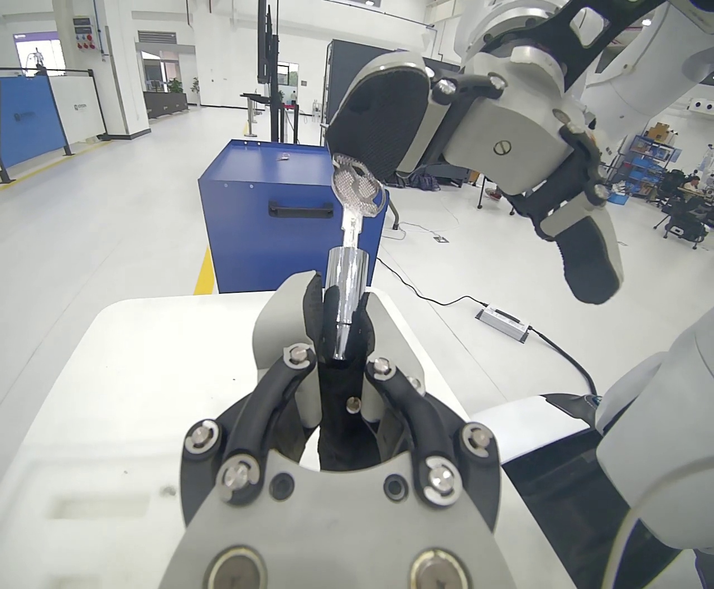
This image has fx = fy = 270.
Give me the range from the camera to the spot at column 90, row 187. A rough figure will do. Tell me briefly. Maybe 261cm.
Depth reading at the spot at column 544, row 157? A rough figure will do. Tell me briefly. It's about 13cm away.
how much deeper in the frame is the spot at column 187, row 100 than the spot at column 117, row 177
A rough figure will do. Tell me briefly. Estimated 299cm.
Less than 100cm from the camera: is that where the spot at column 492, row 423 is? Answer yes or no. Yes
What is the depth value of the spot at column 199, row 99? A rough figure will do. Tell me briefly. Maybe 596cm.
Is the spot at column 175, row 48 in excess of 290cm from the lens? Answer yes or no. Yes
